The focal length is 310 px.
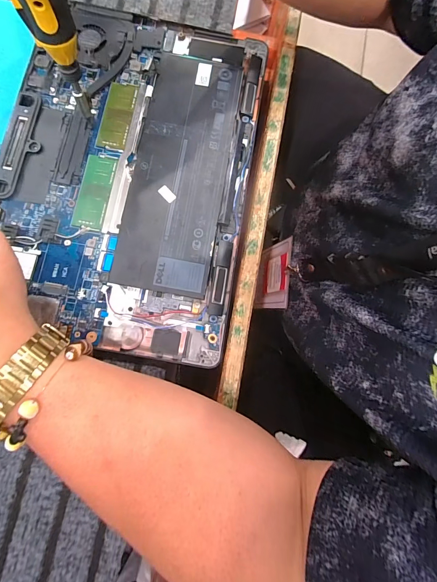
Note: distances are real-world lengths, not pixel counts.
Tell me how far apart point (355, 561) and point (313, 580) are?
0.03m

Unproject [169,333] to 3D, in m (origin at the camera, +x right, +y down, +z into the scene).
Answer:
(-0.044, 0.034, 0.280)

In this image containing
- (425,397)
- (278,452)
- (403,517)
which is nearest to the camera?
(403,517)

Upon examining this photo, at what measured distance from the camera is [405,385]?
24.9 cm

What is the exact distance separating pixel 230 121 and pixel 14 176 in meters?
0.21

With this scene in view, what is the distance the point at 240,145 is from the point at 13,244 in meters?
0.23

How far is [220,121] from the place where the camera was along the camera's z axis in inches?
11.17

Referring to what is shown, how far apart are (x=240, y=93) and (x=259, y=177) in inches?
3.46

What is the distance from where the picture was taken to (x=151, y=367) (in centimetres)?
28.7

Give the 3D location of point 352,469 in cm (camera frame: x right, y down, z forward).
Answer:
(9.4, 12.3, 25.2)

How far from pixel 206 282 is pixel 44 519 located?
229 millimetres

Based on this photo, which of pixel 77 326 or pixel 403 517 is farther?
pixel 77 326

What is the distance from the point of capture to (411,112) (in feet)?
0.90

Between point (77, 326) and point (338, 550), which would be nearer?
point (338, 550)

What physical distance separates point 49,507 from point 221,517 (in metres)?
0.16

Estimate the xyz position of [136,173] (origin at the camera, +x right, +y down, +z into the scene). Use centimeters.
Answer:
(-7.6, -11.0, 27.3)

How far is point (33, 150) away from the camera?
10.44 inches

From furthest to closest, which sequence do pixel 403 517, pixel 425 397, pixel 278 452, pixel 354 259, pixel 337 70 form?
1. pixel 337 70
2. pixel 354 259
3. pixel 278 452
4. pixel 425 397
5. pixel 403 517

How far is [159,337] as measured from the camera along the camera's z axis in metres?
0.28

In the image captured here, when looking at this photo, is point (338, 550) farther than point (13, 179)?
No

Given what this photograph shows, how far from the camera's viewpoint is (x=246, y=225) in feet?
1.00

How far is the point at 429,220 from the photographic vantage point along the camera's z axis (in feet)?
0.81

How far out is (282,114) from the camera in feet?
1.04
